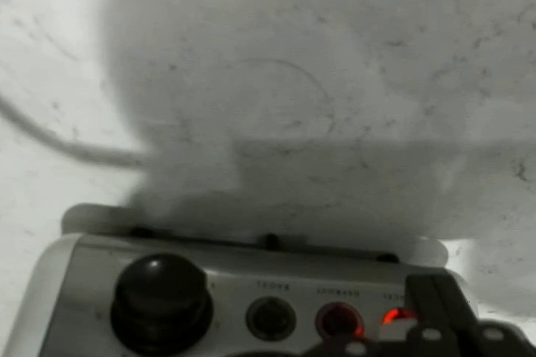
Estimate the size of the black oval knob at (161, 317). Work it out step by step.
True size: about 3.0 cm
Edges: (161, 254), (161, 356)
Size in the image = 356 - 254 = 102 px
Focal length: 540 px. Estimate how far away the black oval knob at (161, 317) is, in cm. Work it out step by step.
Distance = focal length * true size / size in the image = 540 * 3.0 / 102 = 15.9 cm
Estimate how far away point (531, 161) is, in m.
0.19
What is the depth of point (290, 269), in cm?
18.9
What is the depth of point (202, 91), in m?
0.17
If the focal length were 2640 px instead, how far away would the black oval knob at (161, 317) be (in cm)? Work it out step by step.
Distance = focal length * true size / size in the image = 2640 * 3.0 / 102 = 77.6 cm
